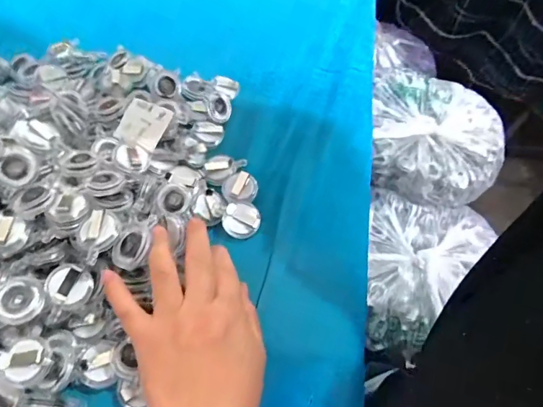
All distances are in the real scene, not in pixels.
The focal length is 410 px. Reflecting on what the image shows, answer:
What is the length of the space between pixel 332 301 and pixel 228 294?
0.099m

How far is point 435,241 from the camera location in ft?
2.131

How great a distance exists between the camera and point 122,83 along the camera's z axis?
0.409 m

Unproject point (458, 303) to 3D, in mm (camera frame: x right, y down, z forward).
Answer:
(114, 61, 264)

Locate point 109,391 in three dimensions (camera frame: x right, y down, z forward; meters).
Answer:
(-0.115, 0.132, 0.285)

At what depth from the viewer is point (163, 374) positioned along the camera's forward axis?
24.3 centimetres

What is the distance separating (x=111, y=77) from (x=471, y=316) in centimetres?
37.5

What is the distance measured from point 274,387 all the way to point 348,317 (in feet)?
0.263

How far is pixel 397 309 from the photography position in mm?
596

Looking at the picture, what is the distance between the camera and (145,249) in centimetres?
28.4

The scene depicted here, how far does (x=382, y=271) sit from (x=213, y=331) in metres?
0.408

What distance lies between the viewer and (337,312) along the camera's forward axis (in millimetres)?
330

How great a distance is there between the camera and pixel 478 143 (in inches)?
27.96

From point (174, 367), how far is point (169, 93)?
270 millimetres

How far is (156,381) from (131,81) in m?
0.306

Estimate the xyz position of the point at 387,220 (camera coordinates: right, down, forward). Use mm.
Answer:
(178, 25, 653)

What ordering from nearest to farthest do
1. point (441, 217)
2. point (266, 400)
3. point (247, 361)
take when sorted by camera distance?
point (247, 361)
point (266, 400)
point (441, 217)

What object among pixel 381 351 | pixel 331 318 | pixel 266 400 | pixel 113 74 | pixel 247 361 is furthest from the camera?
pixel 381 351

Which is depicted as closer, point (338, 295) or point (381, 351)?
point (338, 295)

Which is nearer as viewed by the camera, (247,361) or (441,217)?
(247,361)

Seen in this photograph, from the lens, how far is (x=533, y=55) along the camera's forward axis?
0.207 m

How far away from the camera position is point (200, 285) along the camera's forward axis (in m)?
0.269

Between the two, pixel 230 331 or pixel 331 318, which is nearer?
pixel 230 331
